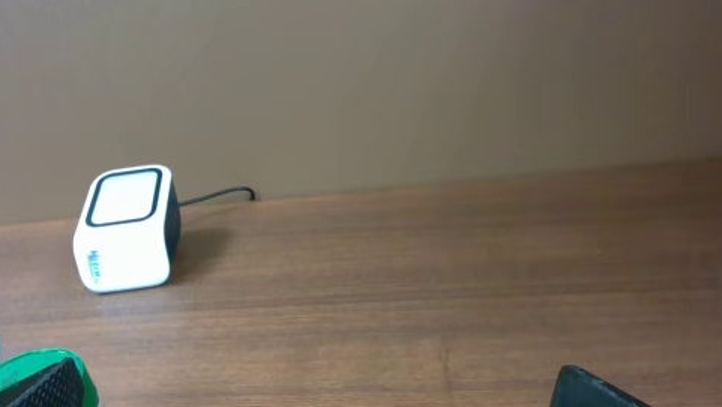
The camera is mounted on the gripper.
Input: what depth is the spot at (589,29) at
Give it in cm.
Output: 57.7
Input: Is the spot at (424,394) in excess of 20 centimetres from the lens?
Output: yes
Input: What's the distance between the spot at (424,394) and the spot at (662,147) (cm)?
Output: 50.2
